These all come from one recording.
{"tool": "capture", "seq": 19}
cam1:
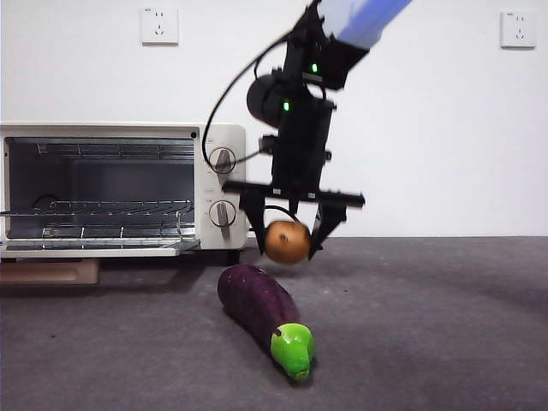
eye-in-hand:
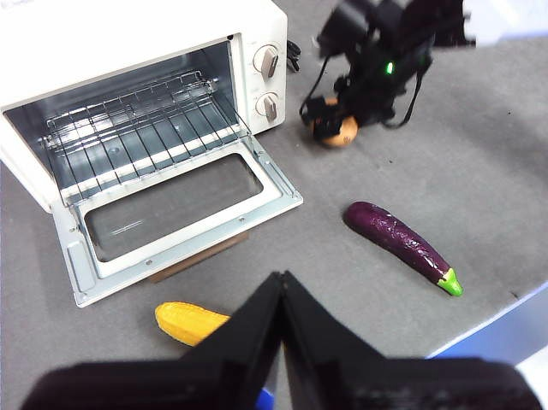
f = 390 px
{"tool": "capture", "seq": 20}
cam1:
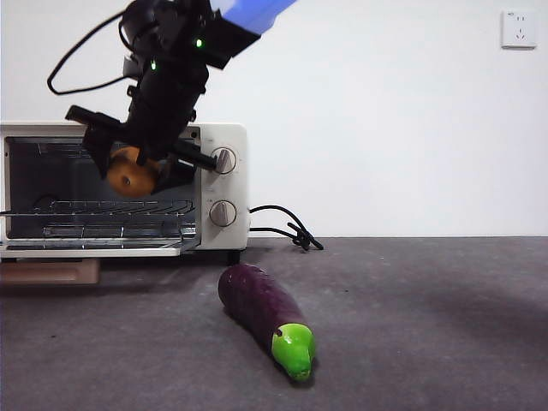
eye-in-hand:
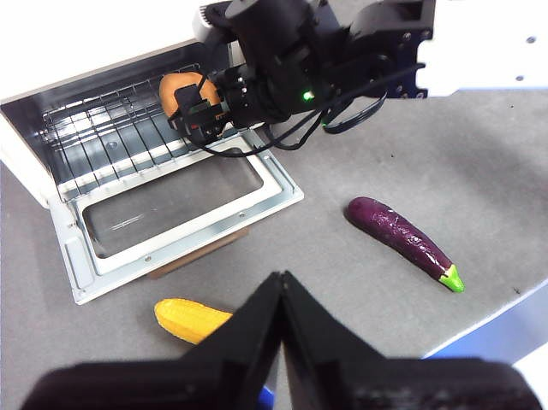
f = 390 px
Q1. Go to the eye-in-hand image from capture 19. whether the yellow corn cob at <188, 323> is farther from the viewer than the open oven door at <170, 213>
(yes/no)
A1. no

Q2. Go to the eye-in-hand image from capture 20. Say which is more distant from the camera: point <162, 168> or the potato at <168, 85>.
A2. point <162, 168>

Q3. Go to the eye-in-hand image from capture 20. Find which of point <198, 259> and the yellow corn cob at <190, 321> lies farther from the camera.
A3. point <198, 259>

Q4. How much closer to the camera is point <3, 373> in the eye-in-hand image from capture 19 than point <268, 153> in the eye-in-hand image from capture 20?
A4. 12.9 centimeters

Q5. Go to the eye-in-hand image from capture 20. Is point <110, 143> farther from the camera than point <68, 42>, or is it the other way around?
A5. point <110, 143>

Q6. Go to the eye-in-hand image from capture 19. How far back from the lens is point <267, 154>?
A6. approx. 57.0 centimeters

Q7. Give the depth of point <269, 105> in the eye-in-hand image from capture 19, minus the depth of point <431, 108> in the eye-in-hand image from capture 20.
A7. -9.5 centimeters

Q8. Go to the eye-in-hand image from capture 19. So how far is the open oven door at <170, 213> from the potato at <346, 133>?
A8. approx. 28.0 centimeters

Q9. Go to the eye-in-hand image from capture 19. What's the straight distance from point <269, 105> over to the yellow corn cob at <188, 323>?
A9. approx. 31.5 centimeters

